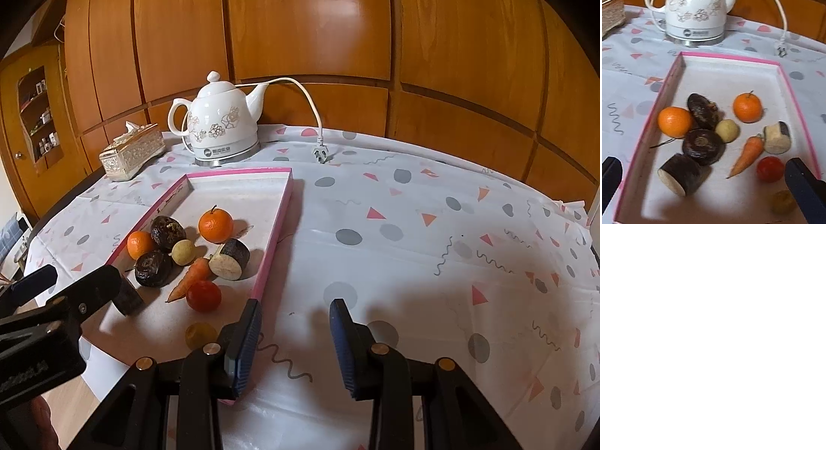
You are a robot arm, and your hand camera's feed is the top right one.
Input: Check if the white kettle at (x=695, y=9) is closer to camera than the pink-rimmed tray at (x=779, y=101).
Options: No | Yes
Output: No
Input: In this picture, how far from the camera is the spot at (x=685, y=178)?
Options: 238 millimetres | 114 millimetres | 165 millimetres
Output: 165 millimetres
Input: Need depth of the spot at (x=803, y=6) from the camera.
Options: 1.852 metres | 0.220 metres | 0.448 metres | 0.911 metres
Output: 0.448 metres
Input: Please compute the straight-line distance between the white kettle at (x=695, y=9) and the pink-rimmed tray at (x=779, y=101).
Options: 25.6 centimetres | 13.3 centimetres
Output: 25.6 centimetres
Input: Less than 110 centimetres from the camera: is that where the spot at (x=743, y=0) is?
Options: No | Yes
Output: Yes
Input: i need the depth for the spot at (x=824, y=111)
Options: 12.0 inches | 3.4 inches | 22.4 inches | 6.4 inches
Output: 12.0 inches
